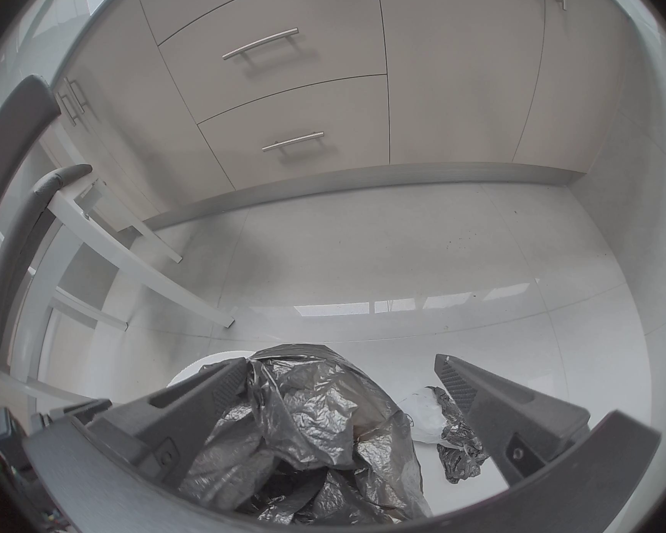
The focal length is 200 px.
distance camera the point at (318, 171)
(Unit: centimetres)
49.8 cm.
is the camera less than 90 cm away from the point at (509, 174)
Yes.
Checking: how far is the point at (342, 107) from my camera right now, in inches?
13.9 in.
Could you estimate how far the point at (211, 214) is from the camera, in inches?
27.7 in.
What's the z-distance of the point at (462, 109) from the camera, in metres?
0.317 m.
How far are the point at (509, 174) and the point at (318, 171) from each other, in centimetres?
64.1 cm.
